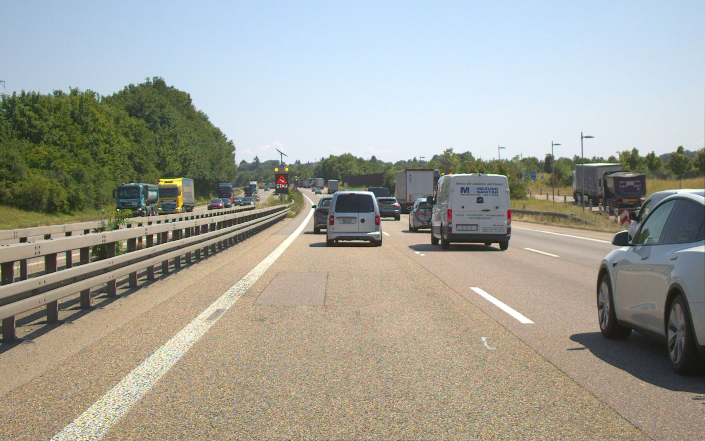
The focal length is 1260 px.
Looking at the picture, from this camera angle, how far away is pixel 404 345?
13.3 m

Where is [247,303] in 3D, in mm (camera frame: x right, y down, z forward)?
(-1509, 1276, 18491)

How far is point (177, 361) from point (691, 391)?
4662 millimetres

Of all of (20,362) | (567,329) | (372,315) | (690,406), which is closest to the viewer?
(690,406)

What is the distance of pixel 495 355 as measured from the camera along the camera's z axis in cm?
1245

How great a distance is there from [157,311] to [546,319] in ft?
17.0

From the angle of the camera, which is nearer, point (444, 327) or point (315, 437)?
point (315, 437)

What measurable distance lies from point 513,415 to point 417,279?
15012 millimetres

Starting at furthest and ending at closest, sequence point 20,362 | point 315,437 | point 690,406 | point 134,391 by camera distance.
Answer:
point 20,362 → point 134,391 → point 690,406 → point 315,437

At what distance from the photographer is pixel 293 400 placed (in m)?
9.62

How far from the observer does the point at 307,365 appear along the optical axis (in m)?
11.6

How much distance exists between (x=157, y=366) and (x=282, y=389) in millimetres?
1791

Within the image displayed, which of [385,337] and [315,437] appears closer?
[315,437]

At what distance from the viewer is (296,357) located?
12.2 m

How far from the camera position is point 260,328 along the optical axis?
14.8 meters

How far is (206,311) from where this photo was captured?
668 inches

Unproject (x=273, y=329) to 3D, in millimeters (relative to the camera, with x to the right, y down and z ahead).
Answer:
(-905, 1322, 14758)

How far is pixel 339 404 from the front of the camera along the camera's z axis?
31.0 ft

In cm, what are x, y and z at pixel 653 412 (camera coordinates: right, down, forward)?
(220, 141, 912)

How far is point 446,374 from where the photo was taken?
11.0 meters

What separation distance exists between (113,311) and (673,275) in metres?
8.26

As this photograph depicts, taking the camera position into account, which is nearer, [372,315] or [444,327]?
[444,327]

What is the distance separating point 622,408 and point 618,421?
21.8 inches
